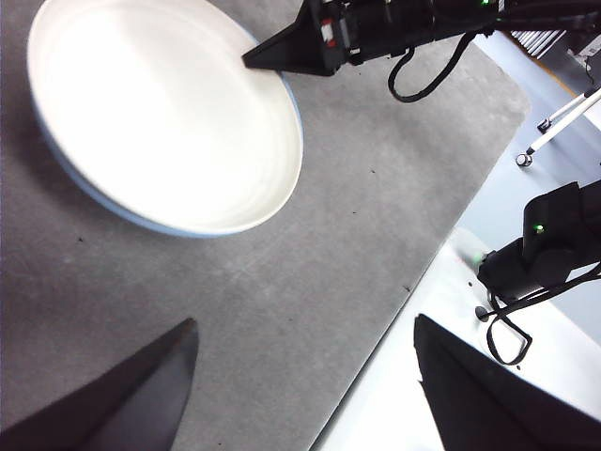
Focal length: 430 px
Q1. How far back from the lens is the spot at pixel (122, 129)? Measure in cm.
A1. Looks like 33.4cm.

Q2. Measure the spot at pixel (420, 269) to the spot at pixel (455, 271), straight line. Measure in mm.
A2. approx 55mm

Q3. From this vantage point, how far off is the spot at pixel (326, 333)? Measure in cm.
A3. About 40.8cm from the camera.

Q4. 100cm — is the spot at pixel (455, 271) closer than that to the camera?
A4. Yep.

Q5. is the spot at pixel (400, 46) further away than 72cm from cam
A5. Nope.

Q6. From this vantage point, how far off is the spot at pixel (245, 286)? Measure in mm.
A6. Its depth is about 394mm.

